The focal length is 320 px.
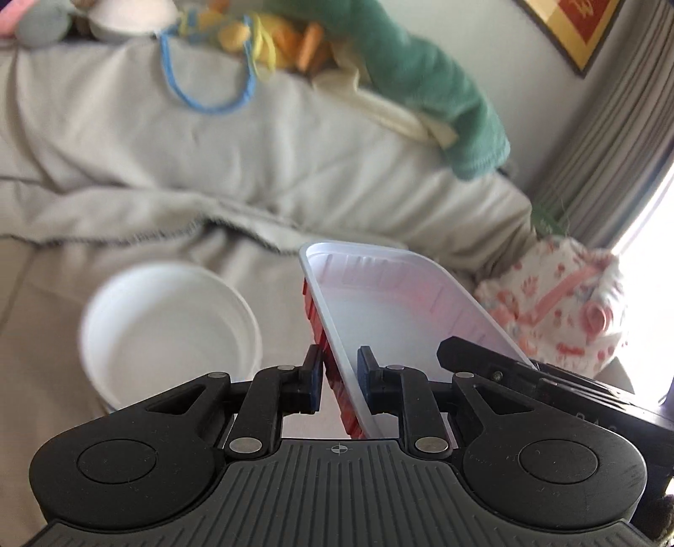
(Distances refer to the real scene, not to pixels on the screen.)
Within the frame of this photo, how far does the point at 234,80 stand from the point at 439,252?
2.013 ft

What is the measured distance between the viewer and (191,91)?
39.2 centimetres

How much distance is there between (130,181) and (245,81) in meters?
0.253

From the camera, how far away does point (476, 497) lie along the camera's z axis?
0.044 m

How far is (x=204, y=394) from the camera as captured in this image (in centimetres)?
7.9

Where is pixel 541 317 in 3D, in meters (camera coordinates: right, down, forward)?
(0.486, 0.092, 0.639)

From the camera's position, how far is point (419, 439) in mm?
62

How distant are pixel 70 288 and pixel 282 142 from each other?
398 millimetres

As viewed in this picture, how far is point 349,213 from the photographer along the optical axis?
2.098 feet

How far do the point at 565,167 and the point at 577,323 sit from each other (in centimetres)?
67.7

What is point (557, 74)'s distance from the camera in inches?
28.12

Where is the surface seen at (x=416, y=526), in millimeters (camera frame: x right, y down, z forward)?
(13, 41, 39)

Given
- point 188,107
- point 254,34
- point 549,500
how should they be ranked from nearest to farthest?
point 549,500, point 254,34, point 188,107

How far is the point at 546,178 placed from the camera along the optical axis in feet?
3.212

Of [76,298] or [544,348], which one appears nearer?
[76,298]

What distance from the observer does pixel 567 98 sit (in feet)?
2.565

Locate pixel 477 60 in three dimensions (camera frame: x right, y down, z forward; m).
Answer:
(0.394, -0.618, 0.672)

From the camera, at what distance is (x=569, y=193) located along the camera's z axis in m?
0.864

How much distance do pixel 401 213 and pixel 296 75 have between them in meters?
0.360

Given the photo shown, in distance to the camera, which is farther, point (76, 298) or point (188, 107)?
point (188, 107)

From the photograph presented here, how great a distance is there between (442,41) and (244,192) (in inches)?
25.65

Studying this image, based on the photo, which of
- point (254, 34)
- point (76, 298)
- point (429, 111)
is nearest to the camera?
point (76, 298)

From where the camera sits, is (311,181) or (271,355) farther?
(311,181)
